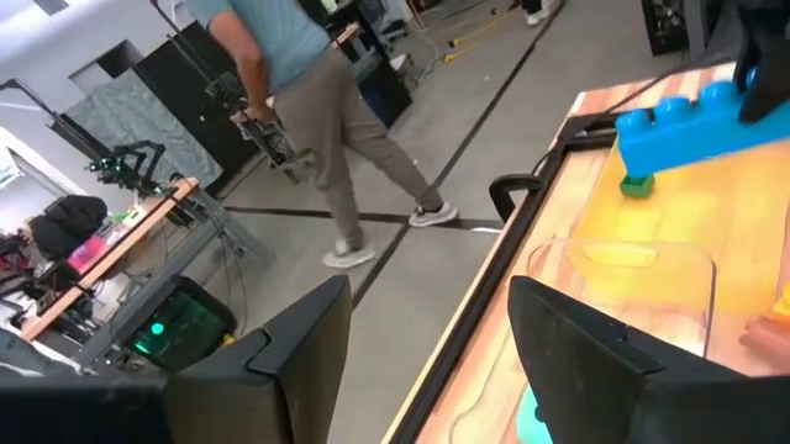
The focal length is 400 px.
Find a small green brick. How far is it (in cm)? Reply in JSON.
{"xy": [635, 186], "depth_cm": 54.7}
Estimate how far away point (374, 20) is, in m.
4.405
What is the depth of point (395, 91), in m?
3.750
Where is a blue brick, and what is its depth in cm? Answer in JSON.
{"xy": [695, 133], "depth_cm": 34.3}
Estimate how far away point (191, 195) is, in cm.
272.5
